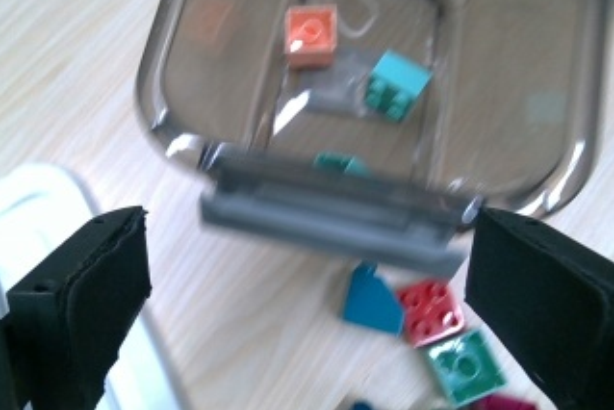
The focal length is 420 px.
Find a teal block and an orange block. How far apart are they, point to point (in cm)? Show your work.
Teal block: at (459, 357), depth ≈ 22.5 cm
Orange block: at (308, 20), depth ≈ 28.1 cm
Difference in the image plane ≈ 22.1 cm
Depth difference = 28.1 - 22.5 = 5.6 cm
Distance = √(difference in the image plane² + depth difference²) = √(22.1² + 5.6²) = 22.8 cm
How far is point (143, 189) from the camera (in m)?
0.286
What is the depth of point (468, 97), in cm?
28.5
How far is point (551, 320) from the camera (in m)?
0.074
